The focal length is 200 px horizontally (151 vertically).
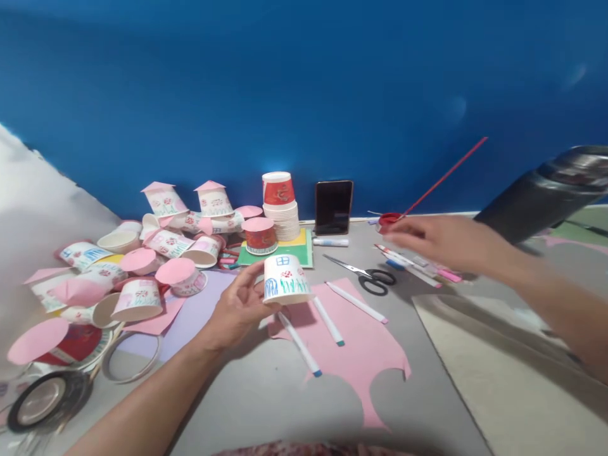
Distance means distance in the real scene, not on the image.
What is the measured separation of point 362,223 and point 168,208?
0.44 metres

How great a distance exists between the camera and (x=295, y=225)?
1.477ft

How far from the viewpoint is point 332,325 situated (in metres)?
0.32

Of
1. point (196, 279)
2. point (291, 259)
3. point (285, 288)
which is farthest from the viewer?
point (196, 279)

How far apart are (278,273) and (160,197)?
0.30 metres

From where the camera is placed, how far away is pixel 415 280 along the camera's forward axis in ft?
1.31

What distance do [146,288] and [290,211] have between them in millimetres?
321

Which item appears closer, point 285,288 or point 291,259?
point 285,288

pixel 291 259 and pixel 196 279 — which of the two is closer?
pixel 291 259

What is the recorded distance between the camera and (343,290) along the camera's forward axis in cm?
37.8

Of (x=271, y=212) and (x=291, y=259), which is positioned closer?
(x=291, y=259)

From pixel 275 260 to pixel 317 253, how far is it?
0.19 meters

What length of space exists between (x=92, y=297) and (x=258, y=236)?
293mm

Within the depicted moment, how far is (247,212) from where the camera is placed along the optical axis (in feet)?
1.41

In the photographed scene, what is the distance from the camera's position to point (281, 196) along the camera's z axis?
1.253 ft

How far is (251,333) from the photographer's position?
308 millimetres

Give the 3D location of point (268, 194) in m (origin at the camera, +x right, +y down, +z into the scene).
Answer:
(-0.069, -0.085, 0.384)

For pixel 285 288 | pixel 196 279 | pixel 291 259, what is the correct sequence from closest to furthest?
pixel 285 288 < pixel 291 259 < pixel 196 279

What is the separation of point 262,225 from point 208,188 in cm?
14.2

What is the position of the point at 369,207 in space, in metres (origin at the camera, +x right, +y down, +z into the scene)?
(0.165, -0.070, 0.555)

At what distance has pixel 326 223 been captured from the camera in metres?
0.55

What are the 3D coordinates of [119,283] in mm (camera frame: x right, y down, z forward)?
(-328, 131, 314)

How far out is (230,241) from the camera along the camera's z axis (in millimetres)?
469
